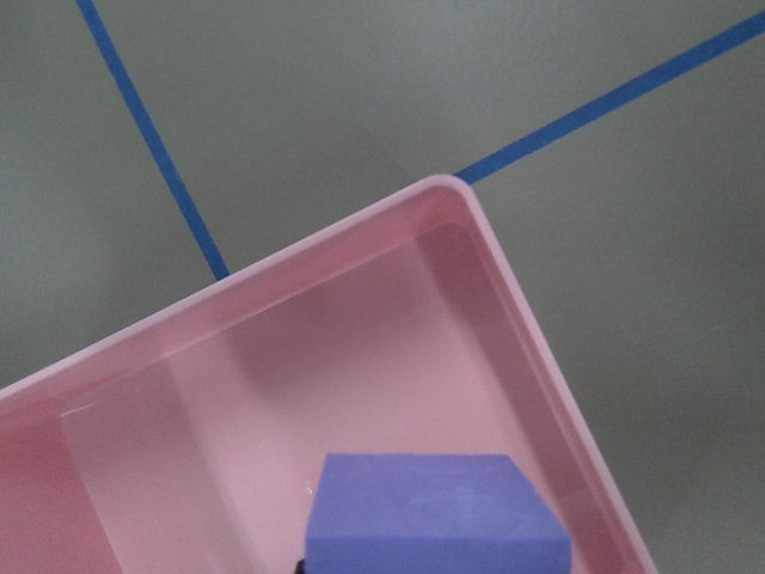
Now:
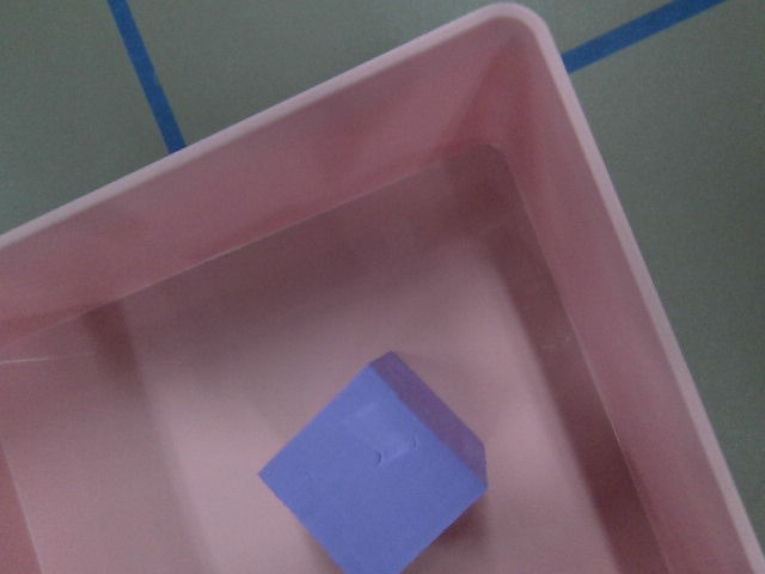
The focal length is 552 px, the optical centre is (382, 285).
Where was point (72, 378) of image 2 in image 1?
[130, 422]
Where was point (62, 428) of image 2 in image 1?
[126, 466]
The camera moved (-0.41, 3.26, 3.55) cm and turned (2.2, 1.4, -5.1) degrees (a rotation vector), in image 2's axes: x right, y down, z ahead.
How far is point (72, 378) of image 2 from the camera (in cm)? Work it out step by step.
Match in image 1: (130, 422)
Lens distortion: small
Without the rotation = (130, 422) rotated by (-2.2, -1.4, 5.1) degrees = (99, 422)
Parallax in y = 422 - 378 = 44 px
Pixels from centre = 422 - 285 = 137 px
Depth = (focal length × move down - pixels from centre × move ahead) / parallax = (552 × 3.26 - 137 × 3.55) / 44 = (1799.52 - 486.35) / 44 = 1313.17 / 44 = 29.8 cm
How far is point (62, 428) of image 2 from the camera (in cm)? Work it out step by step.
Match in image 1: (126, 466)
Lens distortion: small
Without the rotation = (126, 466) rotated by (-2.2, -1.4, 5.1) degrees = (90, 467)
Parallax in y = 467 - 428 = 39 px
Pixels from centre = 467 - 285 = 182 px
Depth = (focal length × move down - pixels from centre × move ahead) / parallax = (552 × 3.26 - 182 × 3.55) / 39 = (1799.52 - 646.1) / 39 = 1153.42 / 39 = 29.6 cm
